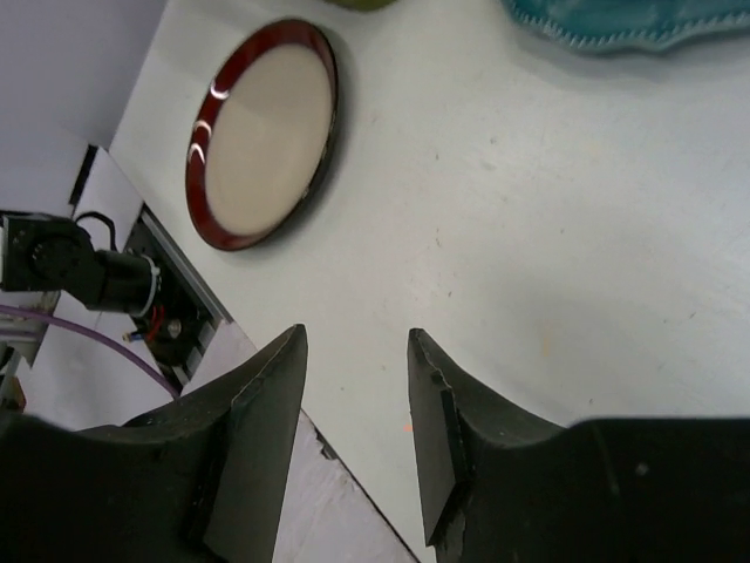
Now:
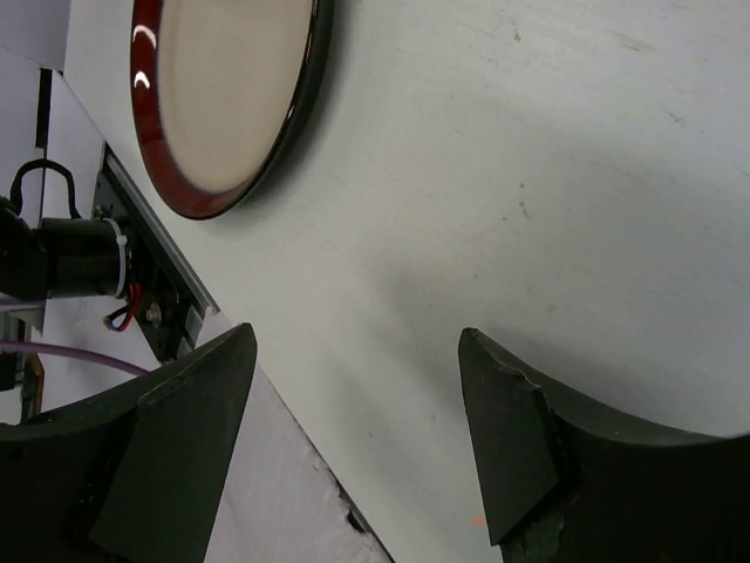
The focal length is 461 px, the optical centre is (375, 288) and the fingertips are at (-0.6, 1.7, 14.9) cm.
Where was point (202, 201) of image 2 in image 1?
[232, 240]
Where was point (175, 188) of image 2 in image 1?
[211, 230]
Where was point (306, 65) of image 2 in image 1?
[322, 161]
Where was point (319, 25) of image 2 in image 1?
[331, 140]
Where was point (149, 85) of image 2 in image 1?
[204, 160]
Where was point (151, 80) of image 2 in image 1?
[204, 158]
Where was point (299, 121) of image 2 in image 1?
[311, 193]
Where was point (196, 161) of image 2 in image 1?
[229, 213]
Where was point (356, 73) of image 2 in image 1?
[349, 168]
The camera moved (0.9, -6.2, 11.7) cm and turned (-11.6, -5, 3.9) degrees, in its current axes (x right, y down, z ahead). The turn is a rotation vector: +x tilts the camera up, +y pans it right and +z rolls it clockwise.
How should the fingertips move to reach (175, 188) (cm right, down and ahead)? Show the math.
In image 1: (211, 230)
Lens distortion: small
Without the rotation = (211, 230) rotated by (11.6, 5, -3.9) degrees = (242, 145)
Shift in x = 242 − 175 = 67 px
Pixels from centre = 242 − 375 = -133 px
Depth = (focal length × move right − pixels from centre × move ahead) / shift = (461 × 0.9 − (-133) × 11.7) / 67 = (414.9 − (-1556.1)) / 67 = 1971 / 67 = 29.4 cm
Right of the camera ≈ -12.9 cm
Down from the camera ≈ -6.5 cm
Offset = (right, down, depth) − fingertips = (-12.9, -6.5, 29.4) − (-0.6, 1.7, 14.9) = (-12.3, -8.2, 14.5) cm
Between the fingers? no
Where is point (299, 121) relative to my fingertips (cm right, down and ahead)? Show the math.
In image 1: (311, 193)
Lens distortion: small
Without the rotation = (311, 193) rotated by (11.6, 5, -3.9) degrees = (339, 95)
Shift in x = 339 − 299 = 40 px
Pixels from centre = 339 − 375 = -36 px
Depth = (focal length × move right − pixels from centre × move ahead) / shift = (461 × 0.9 − (-36) × 11.7) / 40 = (414.9 − (-421.2)) / 40 = 836.1 / 40 = 20.9 cm
Right of the camera = (x − centre x) × depth / focal length = (299 − 375) × 20.9 / 461 = -3.4 cm
Down from the camera = (y − centre y) × depth / focal length = (121 − 288) × 20.9 / 461 = -7.6 cm
Offset = (right, down, depth) − fingertips = (-3.4, -7.6, 20.9) − (-0.6, 1.7, 14.9) = (-2.8, -9.3, 6.0) cm
Between the fingers? no
